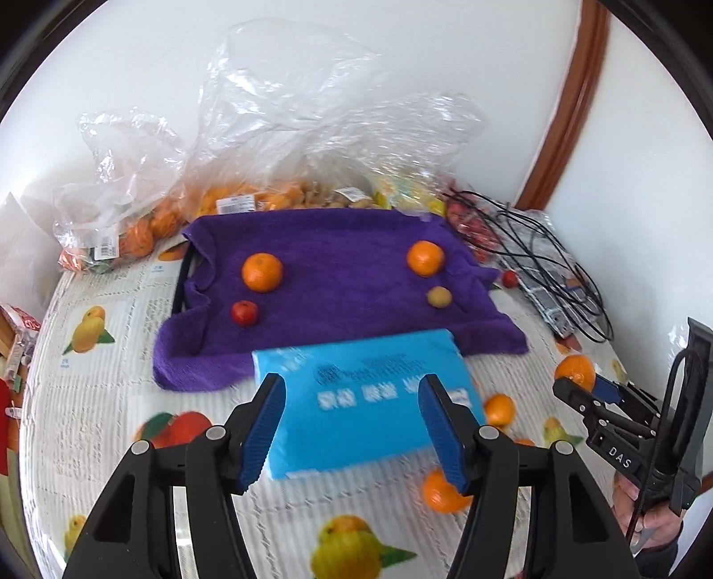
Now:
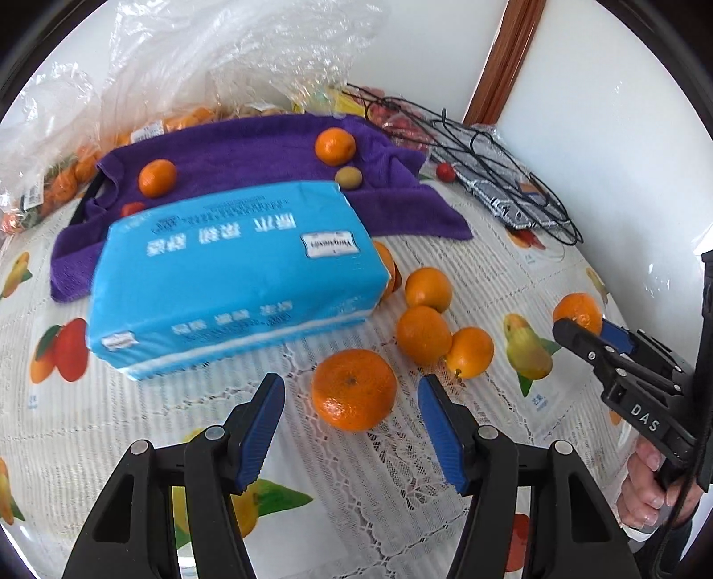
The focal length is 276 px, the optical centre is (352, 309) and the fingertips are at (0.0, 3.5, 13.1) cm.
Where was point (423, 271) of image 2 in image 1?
[497, 398]
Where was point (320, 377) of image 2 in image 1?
[429, 478]
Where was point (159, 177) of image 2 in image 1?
[267, 276]
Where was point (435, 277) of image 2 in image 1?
[504, 401]
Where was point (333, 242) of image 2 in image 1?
[457, 398]
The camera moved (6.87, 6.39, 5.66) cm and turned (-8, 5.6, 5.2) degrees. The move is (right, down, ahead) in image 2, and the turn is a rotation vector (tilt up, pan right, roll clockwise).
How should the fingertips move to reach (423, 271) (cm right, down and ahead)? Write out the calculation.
In image 1: (497, 398)
Lens distortion: too large to triangulate
Estimated depth ≈ 17.8 cm
Right of the camera = (x - centre x) * depth / focal length = (423 - 352) * 17.8 / 276 = 4.6 cm
Down from the camera = (y - centre y) * depth / focal length = (271 - 309) * 17.8 / 276 = -2.5 cm
Offset = (right, down, depth) - fingertips = (4.6, -2.5, 17.8) - (0.0, 3.5, 13.1) = (4.6, -6.0, 4.7) cm
Between the fingers? no
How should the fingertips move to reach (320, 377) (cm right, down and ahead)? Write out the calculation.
In image 1: (429, 478)
Lens distortion: too large to triangulate
Estimated depth ≈ 12.9 cm
Right of the camera = (x - centre x) * depth / focal length = (320 - 352) * 12.9 / 276 = -1.5 cm
Down from the camera = (y - centre y) * depth / focal length = (377 - 309) * 12.9 / 276 = 3.2 cm
Offset = (right, down, depth) - fingertips = (-1.5, 3.2, 12.9) - (0.0, 3.5, 13.1) = (-1.5, -0.3, -0.2) cm
Between the fingers? yes
